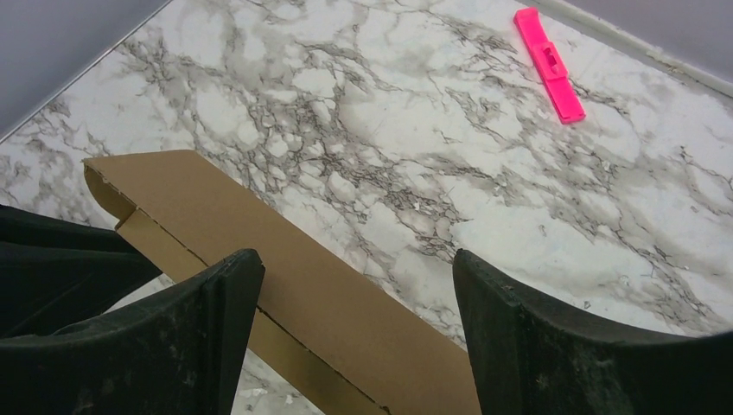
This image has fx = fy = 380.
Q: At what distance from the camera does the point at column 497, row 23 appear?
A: 46.8 centimeters
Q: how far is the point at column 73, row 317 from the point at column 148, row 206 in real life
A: 9.5 centimeters
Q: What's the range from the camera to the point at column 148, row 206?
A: 17.5 centimeters
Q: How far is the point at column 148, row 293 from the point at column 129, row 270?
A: 19.1 centimeters
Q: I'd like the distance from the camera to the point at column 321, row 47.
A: 47.6 centimeters
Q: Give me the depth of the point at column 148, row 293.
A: 38.3 centimeters
